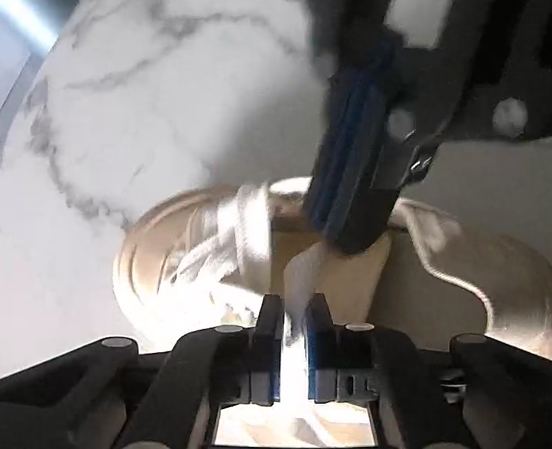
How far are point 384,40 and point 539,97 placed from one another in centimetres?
4.4

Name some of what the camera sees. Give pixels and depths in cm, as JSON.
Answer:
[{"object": "beige shoe", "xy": [479, 277], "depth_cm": 17.3}]

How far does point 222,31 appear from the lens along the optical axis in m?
0.426

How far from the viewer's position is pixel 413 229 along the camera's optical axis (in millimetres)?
199

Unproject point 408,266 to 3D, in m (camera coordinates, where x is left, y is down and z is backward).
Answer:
(-0.057, 0.019, -0.218)

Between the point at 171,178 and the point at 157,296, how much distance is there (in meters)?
0.139

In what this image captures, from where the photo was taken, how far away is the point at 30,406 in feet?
0.244

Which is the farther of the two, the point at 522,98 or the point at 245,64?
the point at 245,64

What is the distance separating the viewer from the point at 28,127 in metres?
0.510

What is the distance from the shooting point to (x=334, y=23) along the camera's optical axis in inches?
4.39

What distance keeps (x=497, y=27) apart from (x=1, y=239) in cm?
48.3

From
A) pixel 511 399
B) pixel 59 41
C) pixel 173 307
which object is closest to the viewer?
pixel 511 399

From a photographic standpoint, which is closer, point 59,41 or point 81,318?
point 81,318

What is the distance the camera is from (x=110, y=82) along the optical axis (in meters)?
0.470

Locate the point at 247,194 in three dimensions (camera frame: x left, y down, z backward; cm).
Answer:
(1.2, -1.2, -21.5)

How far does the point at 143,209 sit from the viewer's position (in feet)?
1.230

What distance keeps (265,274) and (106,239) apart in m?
0.219

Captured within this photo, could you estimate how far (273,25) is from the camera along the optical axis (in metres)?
0.399
